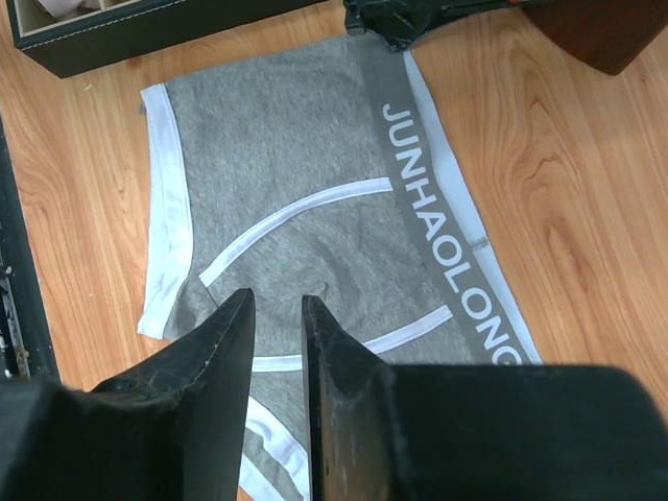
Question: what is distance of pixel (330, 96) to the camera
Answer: 12.4 in

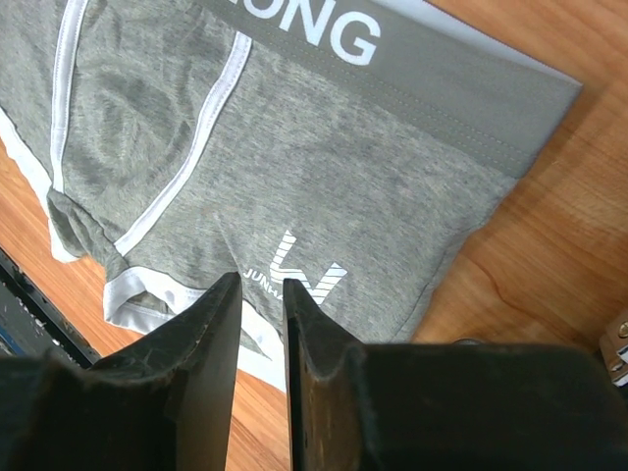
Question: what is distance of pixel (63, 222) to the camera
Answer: 10.1 in

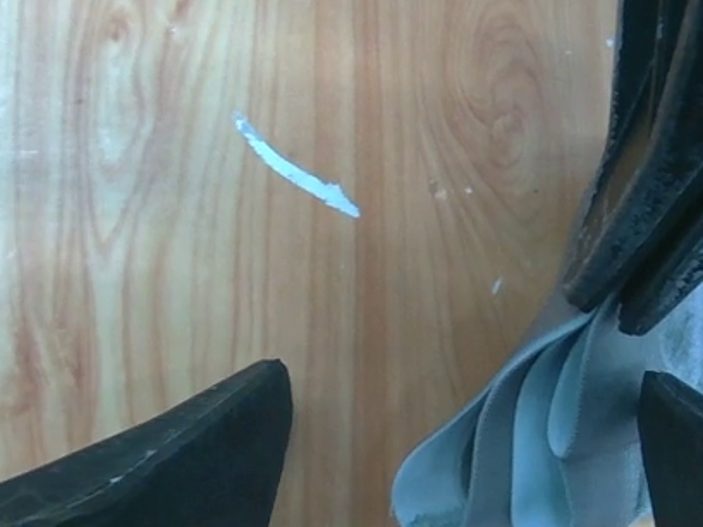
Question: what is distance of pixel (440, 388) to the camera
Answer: 6.9 in

